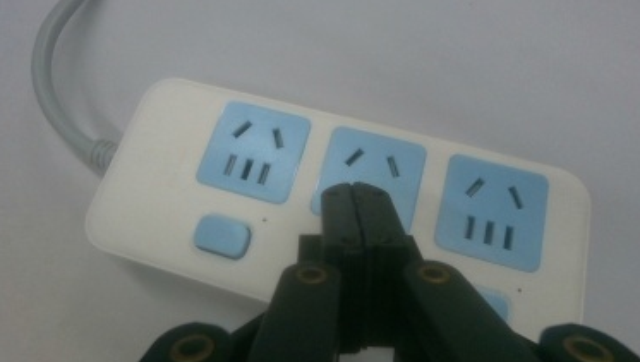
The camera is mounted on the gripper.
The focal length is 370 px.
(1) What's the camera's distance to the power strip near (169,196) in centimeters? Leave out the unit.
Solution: 12.9
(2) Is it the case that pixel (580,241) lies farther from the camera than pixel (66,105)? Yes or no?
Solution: No.
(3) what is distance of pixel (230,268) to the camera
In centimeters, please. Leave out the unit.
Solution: 12.1
